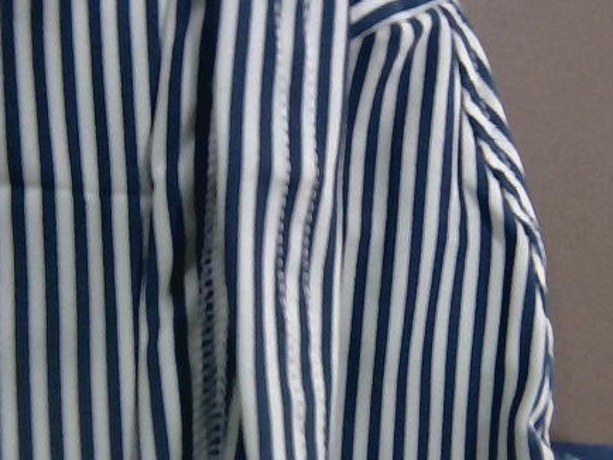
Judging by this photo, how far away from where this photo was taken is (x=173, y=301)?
0.14m

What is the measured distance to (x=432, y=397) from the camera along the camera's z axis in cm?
15.1

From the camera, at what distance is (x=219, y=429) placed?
13.8 cm

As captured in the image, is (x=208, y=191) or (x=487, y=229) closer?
(x=208, y=191)

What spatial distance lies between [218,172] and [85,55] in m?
0.04

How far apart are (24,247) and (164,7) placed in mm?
60

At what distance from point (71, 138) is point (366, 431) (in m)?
0.09

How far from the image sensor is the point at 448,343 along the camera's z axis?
0.15 meters

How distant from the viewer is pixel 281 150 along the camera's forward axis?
131 mm

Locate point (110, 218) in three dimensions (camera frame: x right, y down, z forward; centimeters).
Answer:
(-4.2, -0.3, 13.7)

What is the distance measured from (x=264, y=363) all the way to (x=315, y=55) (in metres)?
0.06

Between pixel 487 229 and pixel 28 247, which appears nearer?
pixel 28 247

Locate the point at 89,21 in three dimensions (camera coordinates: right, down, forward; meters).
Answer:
(-0.046, -0.044, 0.138)

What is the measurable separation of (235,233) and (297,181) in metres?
0.02

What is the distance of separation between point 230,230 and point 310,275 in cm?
2.1

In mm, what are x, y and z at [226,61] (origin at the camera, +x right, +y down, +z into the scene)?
(-16, -33, 130)

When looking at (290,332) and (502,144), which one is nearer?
(290,332)

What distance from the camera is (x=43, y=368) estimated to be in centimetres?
13.1

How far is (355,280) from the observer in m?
0.15

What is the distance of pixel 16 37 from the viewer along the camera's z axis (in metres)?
0.13

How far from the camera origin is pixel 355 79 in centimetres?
15.2
